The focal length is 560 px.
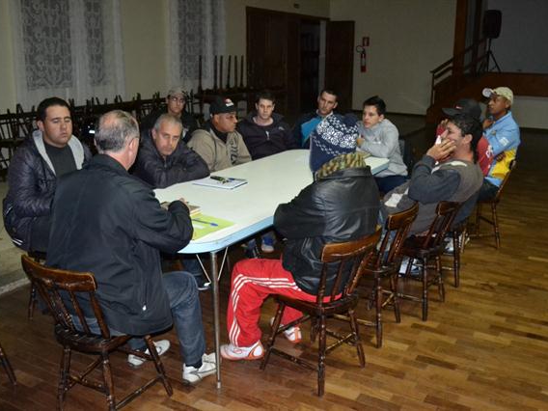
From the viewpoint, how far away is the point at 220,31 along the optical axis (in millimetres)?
9854

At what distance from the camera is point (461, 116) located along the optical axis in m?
3.46

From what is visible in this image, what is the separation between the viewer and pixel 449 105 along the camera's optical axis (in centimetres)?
1194

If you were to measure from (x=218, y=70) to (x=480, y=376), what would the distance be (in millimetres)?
8249

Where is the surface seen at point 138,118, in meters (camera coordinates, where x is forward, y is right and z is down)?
(8.22, -1.98, -1.27)

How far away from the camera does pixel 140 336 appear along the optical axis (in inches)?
92.2

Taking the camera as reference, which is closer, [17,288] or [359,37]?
[17,288]

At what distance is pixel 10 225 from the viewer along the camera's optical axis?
3156 millimetres

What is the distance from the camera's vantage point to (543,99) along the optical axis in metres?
11.6

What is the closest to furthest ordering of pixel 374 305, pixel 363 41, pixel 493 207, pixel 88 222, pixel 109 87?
pixel 88 222
pixel 374 305
pixel 493 207
pixel 109 87
pixel 363 41

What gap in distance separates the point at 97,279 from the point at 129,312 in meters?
0.19

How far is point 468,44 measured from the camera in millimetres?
13429

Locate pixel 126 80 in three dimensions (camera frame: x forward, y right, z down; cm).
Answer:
(827, -216, -183)

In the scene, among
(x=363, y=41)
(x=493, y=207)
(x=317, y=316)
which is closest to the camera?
(x=317, y=316)

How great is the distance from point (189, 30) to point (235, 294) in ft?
24.0

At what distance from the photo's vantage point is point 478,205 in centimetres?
494

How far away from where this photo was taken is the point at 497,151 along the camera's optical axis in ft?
15.5

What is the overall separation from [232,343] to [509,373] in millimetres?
1396

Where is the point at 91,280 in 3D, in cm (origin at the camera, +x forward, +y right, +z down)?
(207, -67, 27)

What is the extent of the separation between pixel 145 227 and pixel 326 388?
3.93ft

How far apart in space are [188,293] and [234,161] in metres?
1.98

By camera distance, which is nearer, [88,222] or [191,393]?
[88,222]

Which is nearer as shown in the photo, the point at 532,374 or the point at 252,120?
the point at 532,374
